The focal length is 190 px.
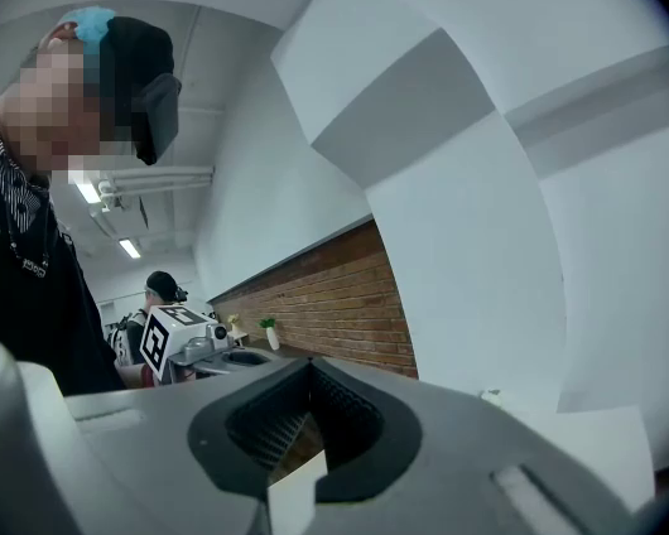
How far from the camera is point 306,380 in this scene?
95 mm

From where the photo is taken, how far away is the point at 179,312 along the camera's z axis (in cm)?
20.2

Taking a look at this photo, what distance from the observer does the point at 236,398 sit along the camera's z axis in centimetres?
5.4

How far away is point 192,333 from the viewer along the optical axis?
18.0 centimetres

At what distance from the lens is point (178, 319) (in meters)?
0.180

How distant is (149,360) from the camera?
154 mm

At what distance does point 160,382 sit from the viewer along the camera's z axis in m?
0.148

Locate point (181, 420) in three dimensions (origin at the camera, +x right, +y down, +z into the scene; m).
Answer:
(-0.043, 0.045, 0.036)

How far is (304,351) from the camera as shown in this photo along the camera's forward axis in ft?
3.276

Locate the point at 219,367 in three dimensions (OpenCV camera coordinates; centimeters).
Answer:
(-11.5, 10.3, 16.0)

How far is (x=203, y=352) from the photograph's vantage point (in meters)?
0.177

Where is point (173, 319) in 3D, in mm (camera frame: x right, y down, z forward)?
(-185, 61, 173)
